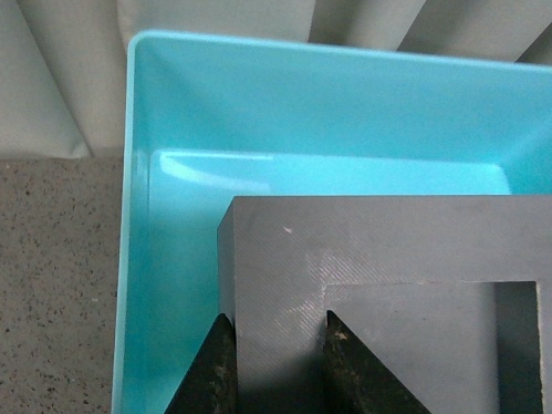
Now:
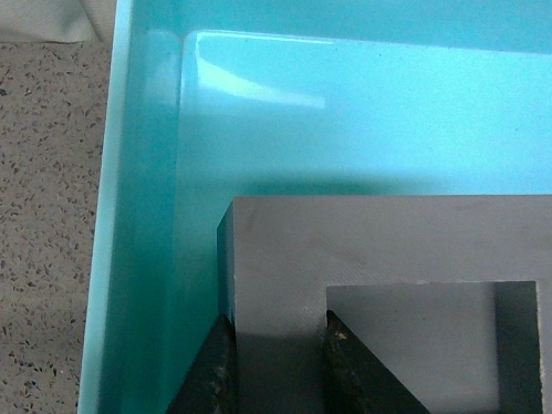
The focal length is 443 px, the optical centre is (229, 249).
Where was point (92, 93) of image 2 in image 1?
[89, 192]
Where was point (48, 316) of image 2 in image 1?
[62, 342]
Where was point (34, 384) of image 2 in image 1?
[54, 389]
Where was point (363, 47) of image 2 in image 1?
[270, 156]
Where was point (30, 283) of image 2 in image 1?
[49, 321]
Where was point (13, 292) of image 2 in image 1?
[38, 327]
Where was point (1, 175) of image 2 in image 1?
[28, 248]
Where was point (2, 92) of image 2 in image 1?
[27, 192]
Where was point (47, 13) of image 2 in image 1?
[61, 143]
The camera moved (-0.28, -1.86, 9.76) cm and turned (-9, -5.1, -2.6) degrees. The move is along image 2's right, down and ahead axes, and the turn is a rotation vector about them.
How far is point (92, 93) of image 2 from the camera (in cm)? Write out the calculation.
Same point in image 1: (89, 192)
Lens distortion: small
Corrected for the turn = (89, 192) rotated by (9, 5.1, 2.6) degrees = (132, 116)
Disparity in x = 132 - 92 = 40 px
Pixels from centre = 132 - 229 = -97 px
Depth = (focal length · move right - pixels from centre · move ahead) / disparity = (443 · (-0.28) - (-97) · 9.76) / 40 = (-124.04 - (-946.72)) / 40 = 822.68 / 40 = 20.6 cm
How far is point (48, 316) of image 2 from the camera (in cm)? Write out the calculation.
Same point in image 1: (62, 342)
Lens distortion: small
Corrected for the turn = (62, 342) rotated by (9, 5.1, 2.6) degrees = (106, 263)
Disparity in x = 106 - 48 = 58 px
Pixels from centre = 106 - 229 = -123 px
Depth = (focal length · move right - pixels from centre · move ahead) / disparity = (443 · (-0.28) - (-123) · 9.76) / 58 = (-124.04 - (-1200.48)) / 58 = 1076.44 / 58 = 18.6 cm
